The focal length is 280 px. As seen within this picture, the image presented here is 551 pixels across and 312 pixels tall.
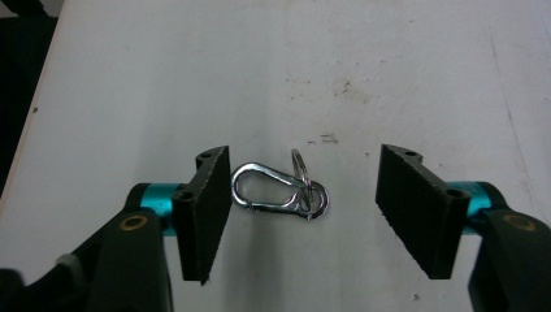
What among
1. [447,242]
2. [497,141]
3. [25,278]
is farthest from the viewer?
[497,141]

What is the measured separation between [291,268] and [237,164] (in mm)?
57

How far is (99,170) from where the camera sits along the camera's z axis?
14.4 cm

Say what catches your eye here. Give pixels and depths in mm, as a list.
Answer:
- silver carabiner clip (268, 190): 140 mm

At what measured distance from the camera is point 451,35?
6.72 inches

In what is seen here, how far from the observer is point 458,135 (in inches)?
5.91

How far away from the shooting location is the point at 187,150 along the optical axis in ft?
0.483

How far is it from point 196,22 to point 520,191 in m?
0.201

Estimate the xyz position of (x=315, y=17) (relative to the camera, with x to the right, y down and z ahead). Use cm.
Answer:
(2.4, -8.5, 17.4)

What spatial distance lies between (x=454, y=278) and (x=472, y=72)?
0.377ft

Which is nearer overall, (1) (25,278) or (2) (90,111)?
(1) (25,278)

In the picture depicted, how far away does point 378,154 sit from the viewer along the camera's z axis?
14.7 centimetres

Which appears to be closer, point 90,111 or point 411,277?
point 411,277

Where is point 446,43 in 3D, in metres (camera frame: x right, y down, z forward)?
(0.103, -0.067, 0.169)

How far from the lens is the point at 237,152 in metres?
0.147

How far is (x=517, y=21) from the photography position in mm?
174

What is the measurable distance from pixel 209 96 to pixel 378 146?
0.312ft

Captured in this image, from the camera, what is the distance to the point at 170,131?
15.0 cm
